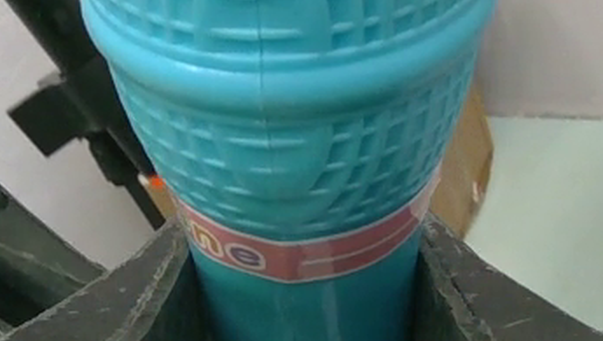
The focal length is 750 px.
nearer the camera? the surface at (84, 221) or the surface at (476, 305)
The surface at (476, 305).
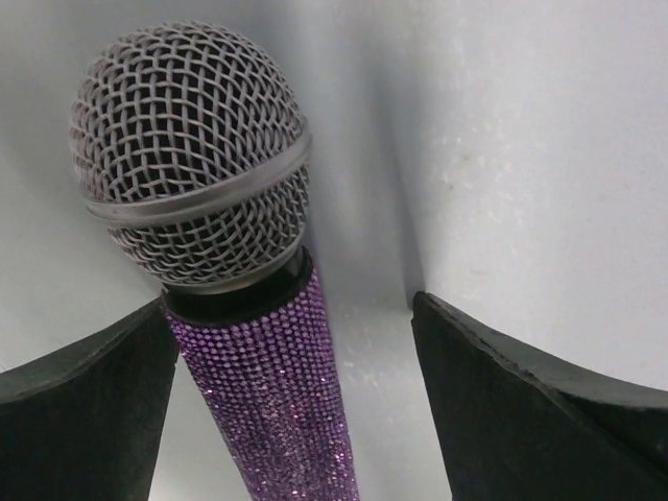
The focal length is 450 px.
nearer the camera? the surface at (186, 265) or the surface at (604, 70)
The surface at (186, 265).
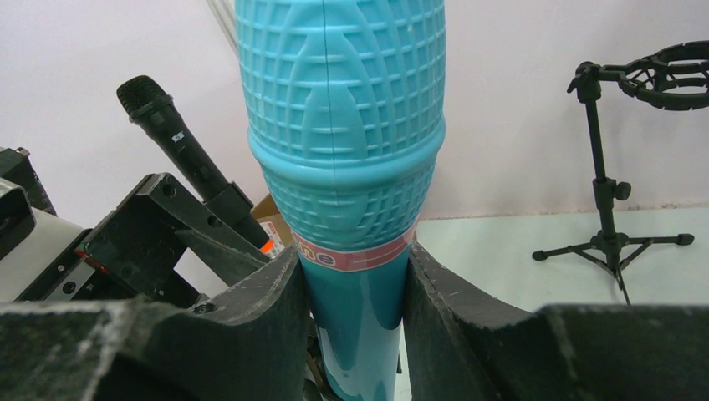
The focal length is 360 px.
nearer the camera? the surface at (194, 57) or the surface at (24, 276)
The surface at (24, 276).
